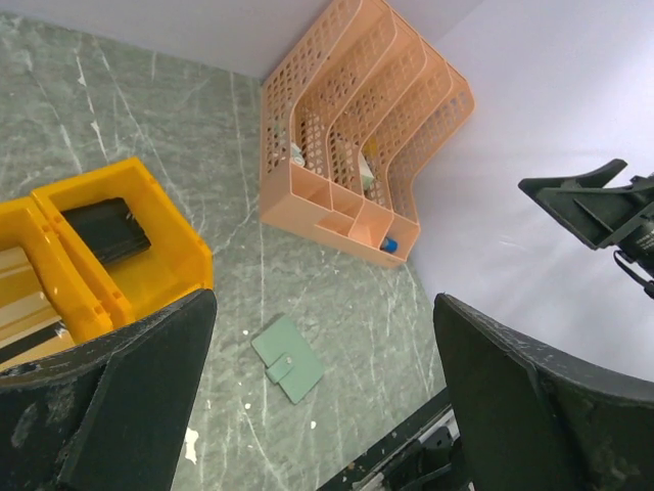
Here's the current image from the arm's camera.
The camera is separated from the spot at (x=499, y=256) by 827 mm.
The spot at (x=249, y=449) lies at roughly 480 mm from the camera.
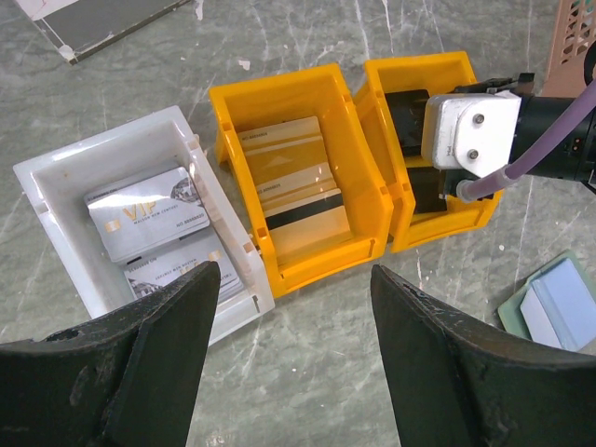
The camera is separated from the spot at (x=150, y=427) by 82 mm.
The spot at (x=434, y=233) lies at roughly 372 mm from the camera.
